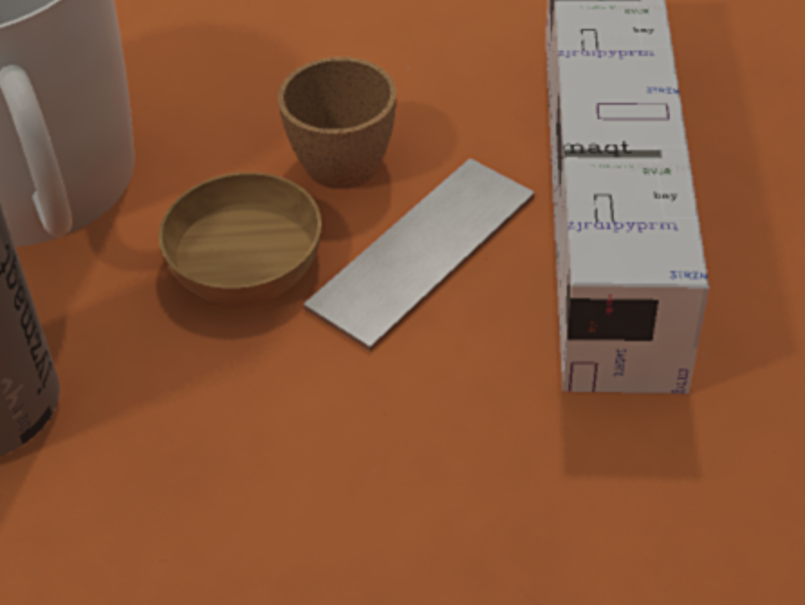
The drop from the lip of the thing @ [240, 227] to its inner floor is 1.3 centimeters.
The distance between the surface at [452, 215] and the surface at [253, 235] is 7.9 centimeters.
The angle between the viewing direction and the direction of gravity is 41 degrees.
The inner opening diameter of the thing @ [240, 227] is 6.0 centimeters.
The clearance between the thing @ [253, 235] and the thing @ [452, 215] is 0.8 centimeters.
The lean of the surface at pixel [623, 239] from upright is 90 degrees.
